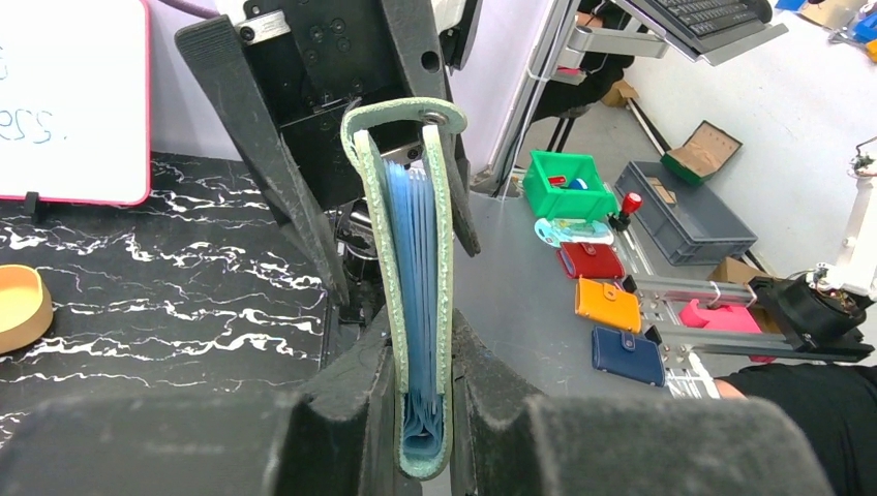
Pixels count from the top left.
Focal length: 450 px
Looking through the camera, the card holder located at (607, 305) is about 29.2 inches away.
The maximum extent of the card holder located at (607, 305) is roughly 4.3 inches.
